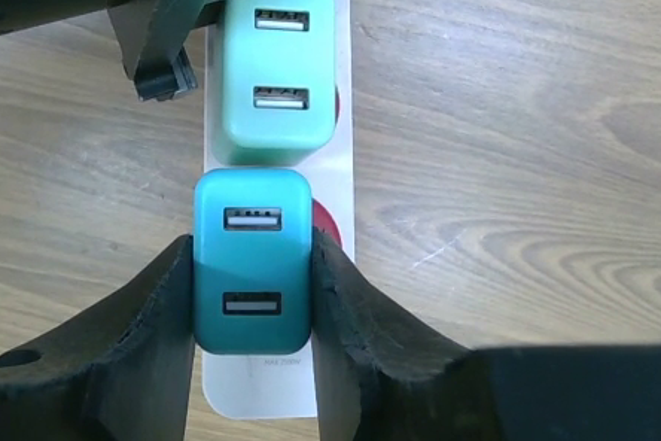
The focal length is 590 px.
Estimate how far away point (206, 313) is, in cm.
12.1
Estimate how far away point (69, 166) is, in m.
0.266
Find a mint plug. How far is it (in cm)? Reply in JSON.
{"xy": [276, 85], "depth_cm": 11.5}
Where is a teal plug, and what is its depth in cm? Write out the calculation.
Pixel: (253, 283)
Opposite edges: (253, 169), (253, 355)
Apparent size = 355 - 169 = 186 px
Physical size ~ 3.9 cm
Distance = focal length * physical size / apparent size = 590 * 3.9 / 186 = 12.4 cm
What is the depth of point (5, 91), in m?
0.259
